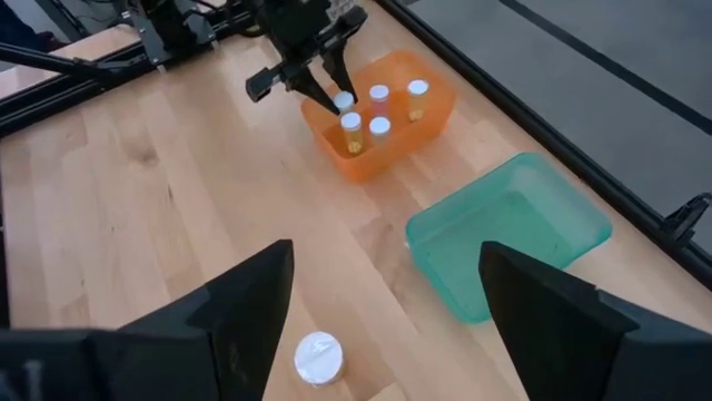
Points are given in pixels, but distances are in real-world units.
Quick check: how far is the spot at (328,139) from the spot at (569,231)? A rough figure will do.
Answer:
344 mm
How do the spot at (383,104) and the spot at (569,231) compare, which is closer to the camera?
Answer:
The spot at (569,231)
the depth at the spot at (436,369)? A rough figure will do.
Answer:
382 mm
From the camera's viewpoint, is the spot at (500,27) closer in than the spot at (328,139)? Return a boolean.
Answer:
False
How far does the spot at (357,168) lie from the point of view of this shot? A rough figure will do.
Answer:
478 mm
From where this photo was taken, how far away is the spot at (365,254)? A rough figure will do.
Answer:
456 mm
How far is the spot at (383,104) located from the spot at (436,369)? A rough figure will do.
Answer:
342 mm
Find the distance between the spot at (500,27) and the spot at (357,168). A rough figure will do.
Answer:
1840 mm
